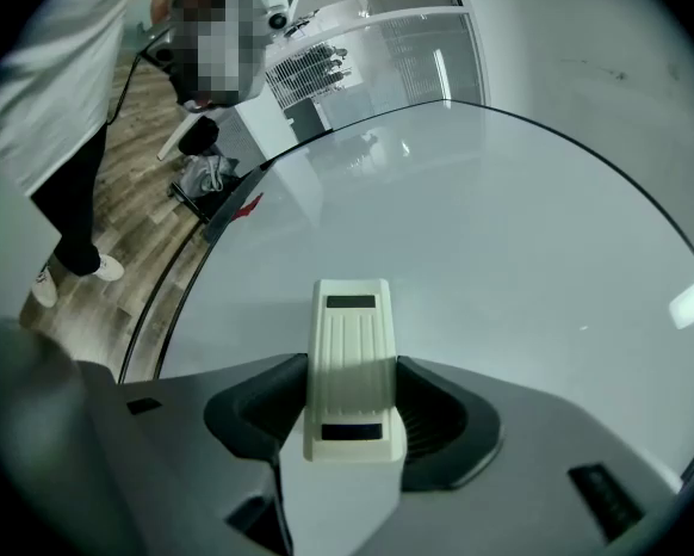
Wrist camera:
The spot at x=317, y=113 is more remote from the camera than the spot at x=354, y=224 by 832 mm.
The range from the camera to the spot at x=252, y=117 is 713 mm.
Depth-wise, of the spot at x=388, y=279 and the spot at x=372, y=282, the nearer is the spot at x=372, y=282.
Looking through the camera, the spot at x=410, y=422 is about 71 mm away.
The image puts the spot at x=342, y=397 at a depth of 84 mm.
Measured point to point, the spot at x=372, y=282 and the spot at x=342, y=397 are 67 mm apart.
